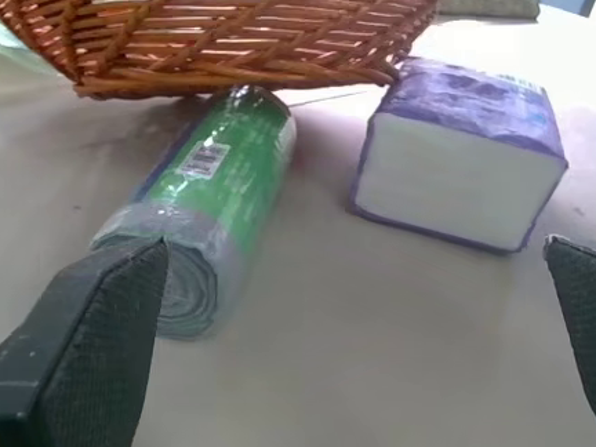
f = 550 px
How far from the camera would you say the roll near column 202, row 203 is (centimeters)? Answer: 18.4
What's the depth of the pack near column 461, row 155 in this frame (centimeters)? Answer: 24.1
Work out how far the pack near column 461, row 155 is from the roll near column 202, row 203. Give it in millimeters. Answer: 122
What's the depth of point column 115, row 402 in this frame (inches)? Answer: 3.0
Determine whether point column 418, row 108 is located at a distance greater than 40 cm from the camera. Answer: No.
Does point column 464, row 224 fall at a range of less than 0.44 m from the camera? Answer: Yes.
